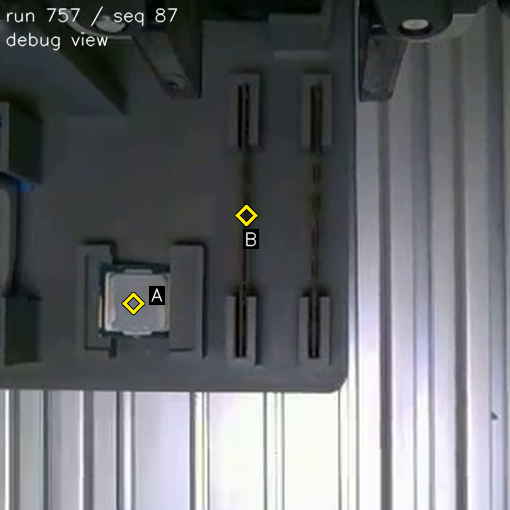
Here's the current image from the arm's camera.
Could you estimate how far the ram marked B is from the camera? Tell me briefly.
I'd say 0.362 m.
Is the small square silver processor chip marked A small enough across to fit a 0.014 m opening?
No
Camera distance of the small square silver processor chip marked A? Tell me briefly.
Approximately 0.356 m.
